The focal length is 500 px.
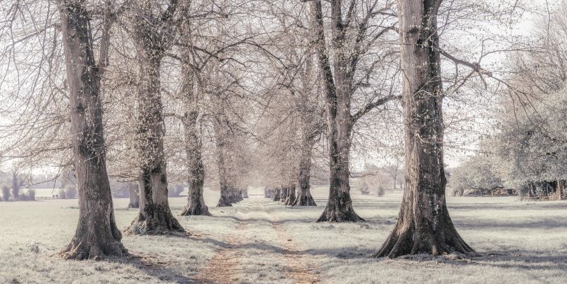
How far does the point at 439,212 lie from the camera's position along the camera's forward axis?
470 inches

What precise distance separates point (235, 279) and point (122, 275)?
2.29m

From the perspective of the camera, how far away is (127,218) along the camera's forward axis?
31.8 m

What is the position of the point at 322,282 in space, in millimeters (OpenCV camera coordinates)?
(793, 2859, 10181)

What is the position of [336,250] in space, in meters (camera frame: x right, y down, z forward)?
(1.47, 3.05, 14.15)

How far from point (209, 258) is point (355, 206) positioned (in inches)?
1458

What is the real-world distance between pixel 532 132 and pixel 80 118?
11.7 m

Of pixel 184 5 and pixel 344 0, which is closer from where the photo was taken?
pixel 184 5

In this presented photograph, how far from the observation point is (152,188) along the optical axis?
733 inches

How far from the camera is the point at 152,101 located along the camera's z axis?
1401 centimetres

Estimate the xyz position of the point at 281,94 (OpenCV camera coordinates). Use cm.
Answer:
(-9, -223, 2339)

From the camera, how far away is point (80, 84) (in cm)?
1180

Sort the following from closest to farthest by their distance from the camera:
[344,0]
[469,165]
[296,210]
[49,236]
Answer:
[49,236], [344,0], [296,210], [469,165]

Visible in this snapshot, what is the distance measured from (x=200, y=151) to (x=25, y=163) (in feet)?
39.3

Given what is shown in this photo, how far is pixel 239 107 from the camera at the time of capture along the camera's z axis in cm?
1654

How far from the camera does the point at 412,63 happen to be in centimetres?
1185

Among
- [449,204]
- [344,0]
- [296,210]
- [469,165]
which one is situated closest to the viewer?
[344,0]

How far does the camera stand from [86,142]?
11683mm

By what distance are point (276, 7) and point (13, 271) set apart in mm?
10488

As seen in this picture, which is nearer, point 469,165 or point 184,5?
point 184,5

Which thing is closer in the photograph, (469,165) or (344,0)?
(344,0)

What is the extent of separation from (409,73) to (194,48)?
18.1ft

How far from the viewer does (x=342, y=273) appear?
10.7 m
